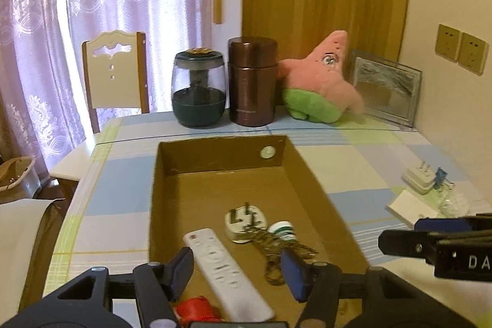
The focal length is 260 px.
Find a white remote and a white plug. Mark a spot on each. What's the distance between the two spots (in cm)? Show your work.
White remote: pixel (224, 266), depth: about 27.2 cm
White plug: pixel (245, 222), depth: about 31.6 cm
Gap in the image plane: about 5.0 cm
Depth gap = 31.6 - 27.2 = 4.4 cm
Distance = sqrt(gap in the image plane^2 + depth gap^2) = sqrt(5.0^2 + 4.4^2) = 6.7 cm
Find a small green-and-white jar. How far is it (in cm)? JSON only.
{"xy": [282, 230], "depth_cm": 30.0}
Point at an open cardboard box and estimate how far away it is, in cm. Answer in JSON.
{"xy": [313, 191], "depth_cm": 33.7}
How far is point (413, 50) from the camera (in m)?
0.532
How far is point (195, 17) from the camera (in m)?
1.111
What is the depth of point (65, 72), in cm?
108.8
